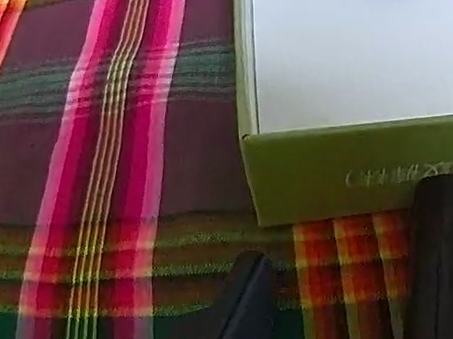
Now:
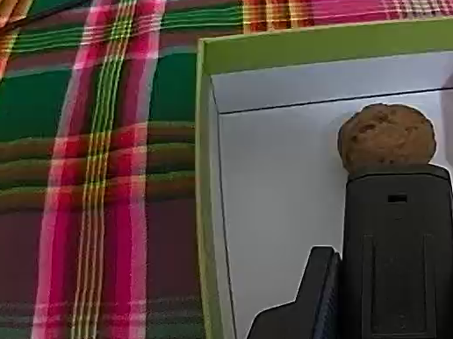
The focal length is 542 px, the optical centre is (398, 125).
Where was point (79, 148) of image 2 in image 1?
out of view
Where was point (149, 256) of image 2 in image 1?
[186, 15]
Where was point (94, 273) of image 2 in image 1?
[136, 30]
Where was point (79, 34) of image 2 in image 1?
out of view
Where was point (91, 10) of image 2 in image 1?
out of view
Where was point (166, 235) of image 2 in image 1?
[202, 1]
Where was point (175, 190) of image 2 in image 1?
out of view
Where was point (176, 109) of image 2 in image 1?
out of view
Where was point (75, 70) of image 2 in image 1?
out of view
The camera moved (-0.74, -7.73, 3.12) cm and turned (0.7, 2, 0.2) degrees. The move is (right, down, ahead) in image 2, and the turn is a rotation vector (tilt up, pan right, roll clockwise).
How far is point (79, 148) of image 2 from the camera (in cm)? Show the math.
Match in image 1: out of view, so can't triangulate
Depth ~ 17.0 cm
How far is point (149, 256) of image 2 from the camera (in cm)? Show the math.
Match in image 1: (186, 15)
Lens distortion: too large to triangulate
Depth ~ 14.9 cm
